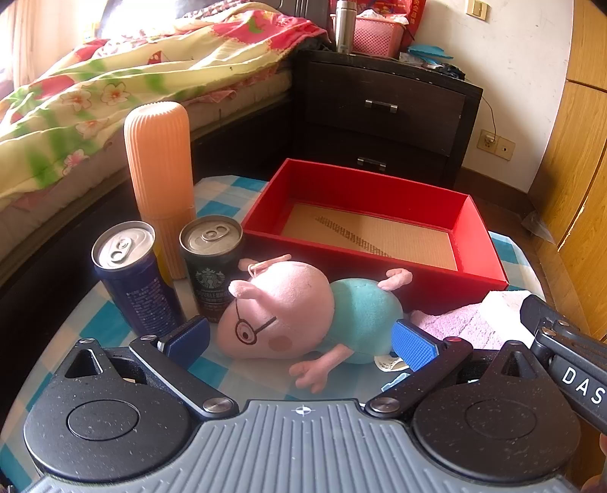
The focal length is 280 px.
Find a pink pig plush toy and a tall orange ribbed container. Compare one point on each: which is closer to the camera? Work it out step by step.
Pink pig plush toy: pixel (299, 311), depth ≈ 19.1 cm
Tall orange ribbed container: pixel (161, 181), depth ≈ 21.3 cm
Comparison: 19.1 < 21.3
Answer: pink pig plush toy
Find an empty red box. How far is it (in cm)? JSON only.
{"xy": [372, 231], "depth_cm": 39.0}
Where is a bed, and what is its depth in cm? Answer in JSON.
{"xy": [114, 87], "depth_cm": 30.7}
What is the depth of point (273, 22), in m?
0.675
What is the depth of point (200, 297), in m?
0.238
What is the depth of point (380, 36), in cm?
69.5
